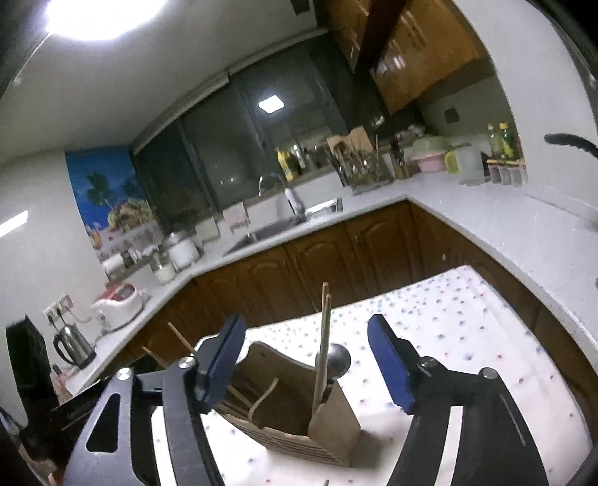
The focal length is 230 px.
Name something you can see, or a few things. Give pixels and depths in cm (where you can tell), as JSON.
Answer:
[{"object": "kettle", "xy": [73, 346]}, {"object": "metal spoon", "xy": [336, 361], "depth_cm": 20.2}, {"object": "holder", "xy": [299, 408], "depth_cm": 24.3}]

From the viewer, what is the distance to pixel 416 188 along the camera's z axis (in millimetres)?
1053

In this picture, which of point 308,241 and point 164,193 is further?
point 164,193

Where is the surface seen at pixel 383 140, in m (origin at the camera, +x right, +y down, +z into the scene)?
(0.530, -0.780, 1.341)

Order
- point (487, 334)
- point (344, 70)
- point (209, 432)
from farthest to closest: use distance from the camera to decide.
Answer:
point (344, 70) → point (209, 432) → point (487, 334)

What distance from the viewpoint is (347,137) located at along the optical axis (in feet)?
4.618

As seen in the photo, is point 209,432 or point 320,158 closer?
point 209,432

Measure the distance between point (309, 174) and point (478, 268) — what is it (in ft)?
4.465

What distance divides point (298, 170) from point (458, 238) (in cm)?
133.7

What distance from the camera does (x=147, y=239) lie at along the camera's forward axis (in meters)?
1.867

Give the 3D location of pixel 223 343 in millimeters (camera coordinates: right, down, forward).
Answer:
(-35, 38, 91)

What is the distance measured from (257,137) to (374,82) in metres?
1.078

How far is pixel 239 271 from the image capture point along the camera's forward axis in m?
1.374

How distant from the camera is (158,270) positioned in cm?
144.5

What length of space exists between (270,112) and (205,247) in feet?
4.309

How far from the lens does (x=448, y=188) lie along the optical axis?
84.0 cm

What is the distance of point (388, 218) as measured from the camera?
44.28 inches

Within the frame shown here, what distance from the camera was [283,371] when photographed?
0.225 m
